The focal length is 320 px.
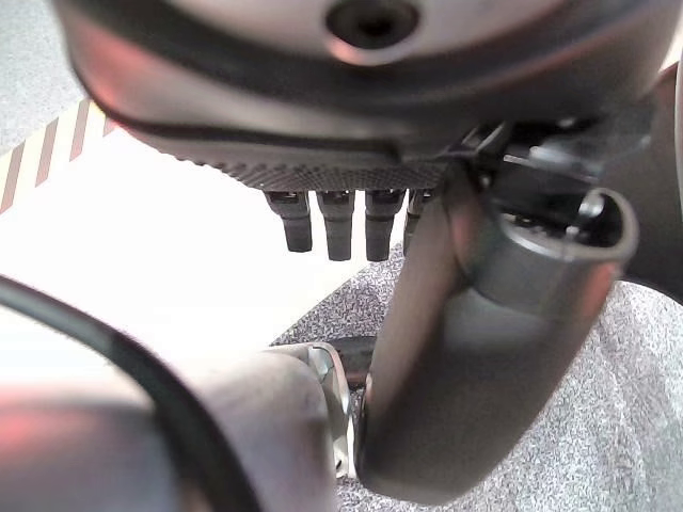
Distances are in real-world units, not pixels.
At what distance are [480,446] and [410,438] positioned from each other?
0.017m

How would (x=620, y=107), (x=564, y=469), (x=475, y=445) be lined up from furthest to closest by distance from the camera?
(x=564, y=469) > (x=475, y=445) > (x=620, y=107)

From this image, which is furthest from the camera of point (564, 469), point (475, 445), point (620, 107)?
point (564, 469)

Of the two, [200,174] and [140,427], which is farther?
[200,174]

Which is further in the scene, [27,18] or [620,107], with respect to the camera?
[27,18]

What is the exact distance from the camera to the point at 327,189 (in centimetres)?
8.9

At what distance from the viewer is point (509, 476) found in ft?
1.536

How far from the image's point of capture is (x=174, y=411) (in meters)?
0.069

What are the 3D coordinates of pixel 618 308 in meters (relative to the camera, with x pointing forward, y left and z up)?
(0.533, -0.432, -0.066)

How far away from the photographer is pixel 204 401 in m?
0.076

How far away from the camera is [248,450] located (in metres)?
0.077

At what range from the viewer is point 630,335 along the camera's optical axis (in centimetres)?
52.5

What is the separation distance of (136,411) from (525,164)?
3.35 inches

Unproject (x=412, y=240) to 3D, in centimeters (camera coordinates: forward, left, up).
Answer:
(7.8, -1.3, 0.7)

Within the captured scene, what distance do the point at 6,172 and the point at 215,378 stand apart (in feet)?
2.131

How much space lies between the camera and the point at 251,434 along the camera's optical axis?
0.082 metres

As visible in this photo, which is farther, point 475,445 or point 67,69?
point 67,69

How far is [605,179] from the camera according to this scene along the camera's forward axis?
19.8cm

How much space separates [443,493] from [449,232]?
78 mm

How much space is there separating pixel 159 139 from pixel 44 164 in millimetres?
619

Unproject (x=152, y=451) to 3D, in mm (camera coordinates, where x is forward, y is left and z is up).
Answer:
(60, 38, -34)

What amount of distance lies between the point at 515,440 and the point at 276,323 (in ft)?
1.390

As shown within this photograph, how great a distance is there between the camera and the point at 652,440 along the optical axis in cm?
49.2
